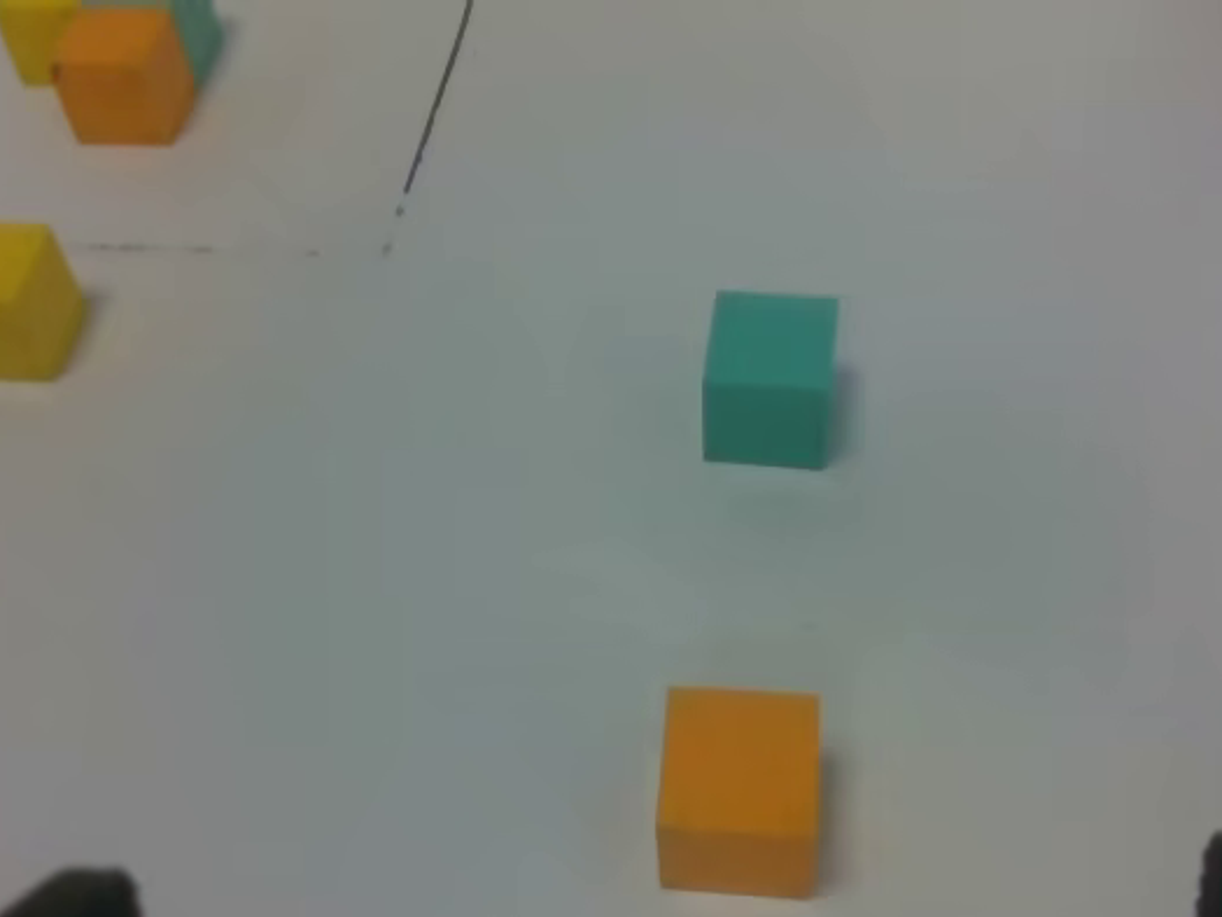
Any idea how wide the teal cube at pixel (770, 379) is? (Unit: centimeters)
4.0 cm or so.
What's the range from the camera to the teal cube at pixel (770, 379)? (Unit: centimeters)
Maybe 44.1 cm.
Guess how far the orange cube at pixel (740, 789) is from the lens. (Unit: centimeters)
That's 35.6 cm.
What's the straight distance from the orange cube at pixel (740, 789) over to the teal cube at pixel (770, 379)? (Unit: centimeters)
Straight line: 14.3 cm.
